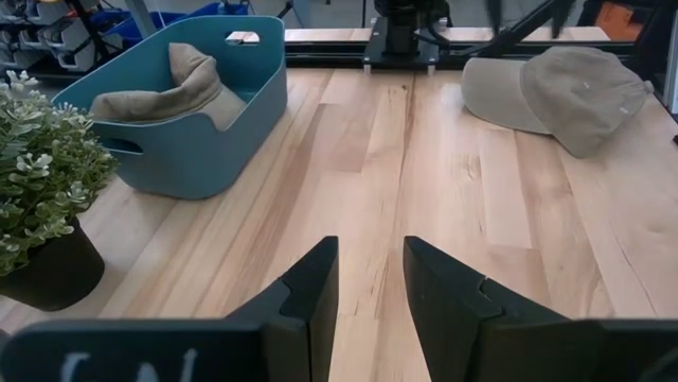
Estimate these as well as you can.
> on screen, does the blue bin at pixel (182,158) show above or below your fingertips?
Above
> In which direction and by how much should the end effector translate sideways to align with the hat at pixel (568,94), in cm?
Right: 26.9 cm
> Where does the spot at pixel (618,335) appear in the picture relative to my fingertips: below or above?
Below
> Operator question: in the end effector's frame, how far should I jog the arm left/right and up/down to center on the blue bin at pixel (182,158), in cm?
Left: 17.7 cm / down: 3.1 cm
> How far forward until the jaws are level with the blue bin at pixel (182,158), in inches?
9.8 in
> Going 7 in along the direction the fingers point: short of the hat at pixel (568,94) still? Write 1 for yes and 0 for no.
1
